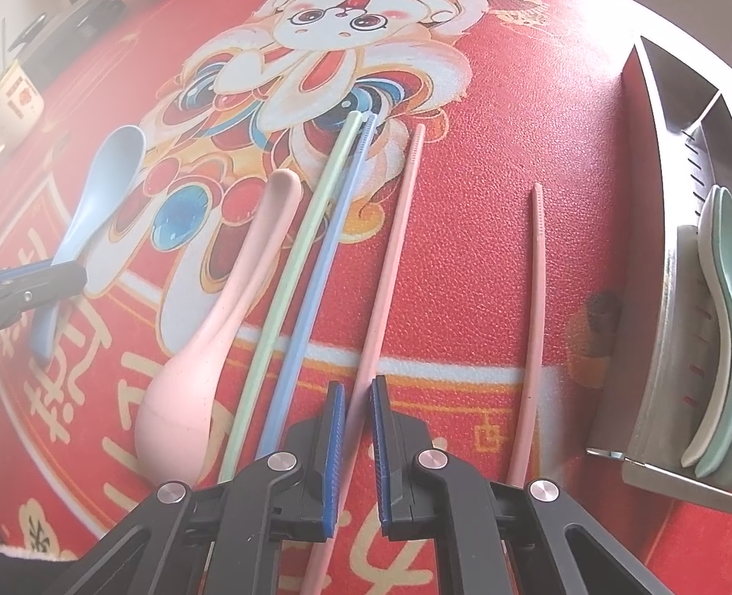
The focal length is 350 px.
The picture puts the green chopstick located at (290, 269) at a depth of 14.1 centimetres.
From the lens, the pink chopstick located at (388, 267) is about 14.0 centimetres away.
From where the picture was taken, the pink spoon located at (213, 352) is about 12.7 centimetres away.
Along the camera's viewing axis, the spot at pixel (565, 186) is 14.8 centimetres out.
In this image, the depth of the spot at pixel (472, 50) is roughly 18.5 centimetres.
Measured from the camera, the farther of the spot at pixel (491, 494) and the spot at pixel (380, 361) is the spot at pixel (380, 361).
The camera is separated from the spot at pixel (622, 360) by 11.1 centimetres.
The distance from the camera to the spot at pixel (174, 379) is 12.1 centimetres.
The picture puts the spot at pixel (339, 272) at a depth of 14.3 centimetres.
